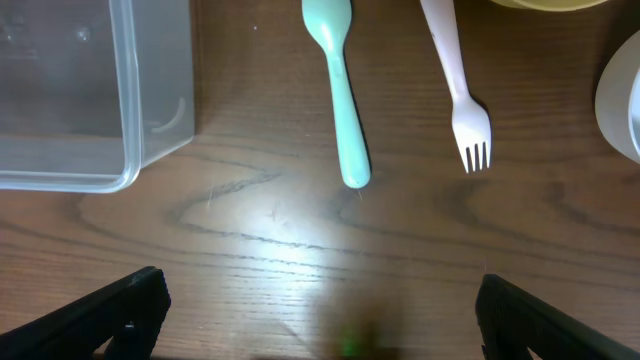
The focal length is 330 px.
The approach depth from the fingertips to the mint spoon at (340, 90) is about seventeen centimetres.
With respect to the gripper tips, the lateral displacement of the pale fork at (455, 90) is ten centimetres right.
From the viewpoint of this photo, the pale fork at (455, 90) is twenty-three centimetres away.
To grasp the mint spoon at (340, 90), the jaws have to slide right.
